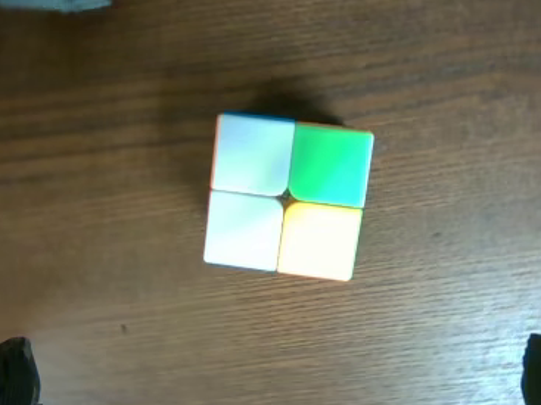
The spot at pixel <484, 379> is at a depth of 215 mm.
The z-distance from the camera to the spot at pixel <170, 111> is 200 mm.
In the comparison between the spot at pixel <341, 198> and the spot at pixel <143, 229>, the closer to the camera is the spot at pixel <341, 198>.
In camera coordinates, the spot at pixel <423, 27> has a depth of 192 mm.
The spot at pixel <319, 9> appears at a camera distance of 192 mm.
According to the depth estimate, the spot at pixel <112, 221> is 208 mm from the camera.
